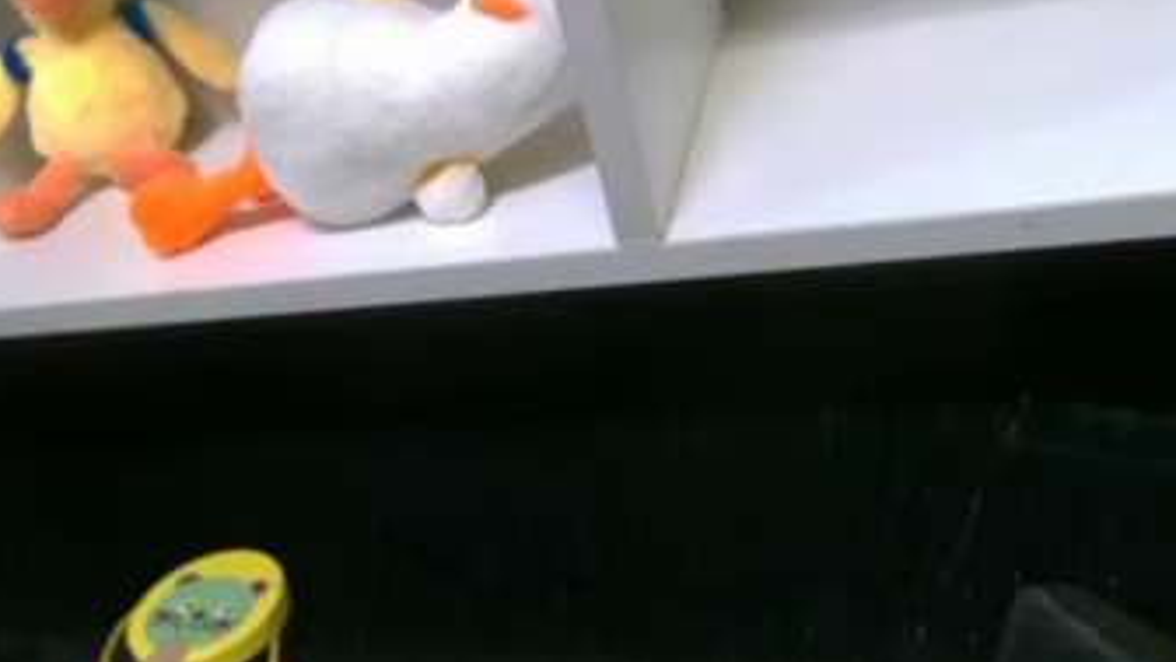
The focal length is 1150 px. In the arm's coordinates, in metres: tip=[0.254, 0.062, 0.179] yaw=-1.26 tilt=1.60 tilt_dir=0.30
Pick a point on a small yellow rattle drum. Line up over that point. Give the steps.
Small yellow rattle drum: pixel (197, 625)
Spot straight below the gripper: below the picture
Error right in the picture ≈ -0.136 m
Error up in the picture ≈ 0.176 m
Picture right, in the arm's axes = (cos(yaw), sin(yaw)) = (cos(-1.26), sin(-1.26)) = (0.306, -0.952)
Picture up, in the arm's axes = (-sin(yaw), cos(yaw)) = (0.952, 0.306)
Move = error right × picture right + error up × picture up = -0.136 × (0.306, -0.952) + 0.176 × (0.952, 0.306) = (0.126, 0.183) m
New position = tip + move = (0.254, 0.062) + (0.126, 0.183) = (0.380, 0.245) m
Distance to move = √(0.126² + 0.183²) = 0.222 m
Lined up before the move (within 0.02 m)? 0.222 ≥ 0.02, so no
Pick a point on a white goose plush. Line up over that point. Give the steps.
White goose plush: pixel (393, 85)
Spot straight below the gripper: below the picture
Error right in the picture ≈ -0.041 m
Error up in the picture ≈ 0.257 m
Picture right, in the arm's axes = (cos(yaw), sin(yaw)) = (cos(-1.26), sin(-1.26)) = (0.306, -0.952)
Picture up, in the arm's axes = (-sin(yaw), cos(yaw)) = (0.952, 0.306)
Move = error right × picture right + error up × picture up = -0.041 × (0.306, -0.952) + 0.257 × (0.952, 0.306) = (0.232, 0.118) m
New position = tip + move = (0.254, 0.062) + (0.232, 0.118) = (0.486, 0.180) m
Distance to move = √(0.232² + 0.118²) = 0.260 m
Lined up before the move (within 0.02 m)? 0.260 ≥ 0.02, so no
